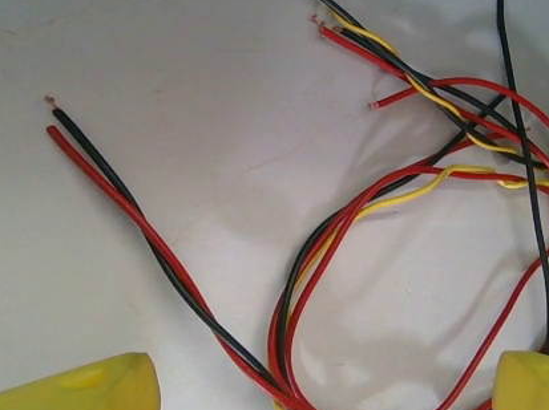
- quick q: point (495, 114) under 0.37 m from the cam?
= Yes
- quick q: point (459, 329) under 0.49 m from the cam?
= Yes
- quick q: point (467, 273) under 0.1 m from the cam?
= No
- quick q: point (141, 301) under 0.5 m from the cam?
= Yes
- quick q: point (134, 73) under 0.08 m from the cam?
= No
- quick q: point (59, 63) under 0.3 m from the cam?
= Yes
